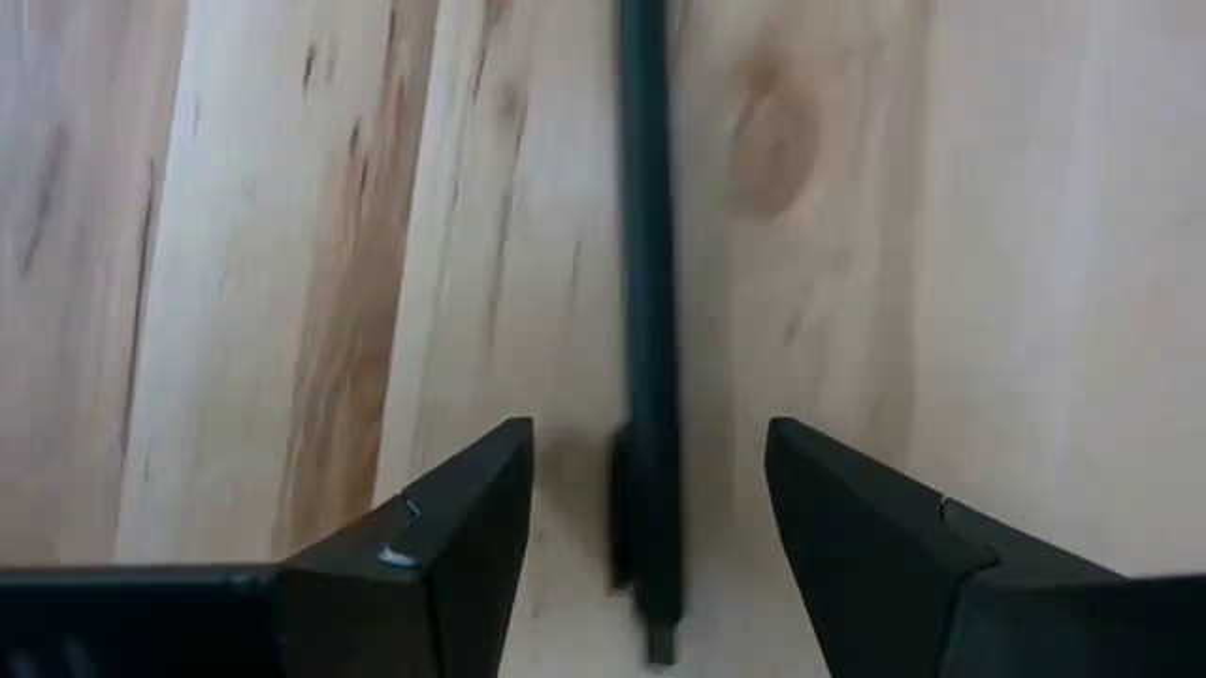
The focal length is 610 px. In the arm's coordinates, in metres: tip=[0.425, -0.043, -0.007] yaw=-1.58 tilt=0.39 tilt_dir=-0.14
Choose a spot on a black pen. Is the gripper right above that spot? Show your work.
Black pen: at (649, 339)
Going straight down, the gripper lands at: (661, 449)
Offset right in the picture ~ -0.002 m
Offset up in the picture ~ 0.019 m
Picture right, in the arm's axes = (cos(yaw), sin(yaw)) = (cos(-1.58), sin(-1.58)) = (-0.009, -1.000)
Picture up, in the arm's axes = (-sin(yaw), cos(yaw)) = (1.000, -0.009)
Move = offset right * picture right + offset up * picture up = -0.002 * (-0.009, -1.000) + 0.019 * (1.000, -0.009) = (0.019, 0.002) m
New position = tip + move = (0.425, -0.043) + (0.019, 0.002) = (0.444, -0.041) m
Length of the move = sqrt(0.019**2 + 0.002**2) = 0.019 m
Lined up (within 0.02 m)? 0.019 < 0.02, so yes
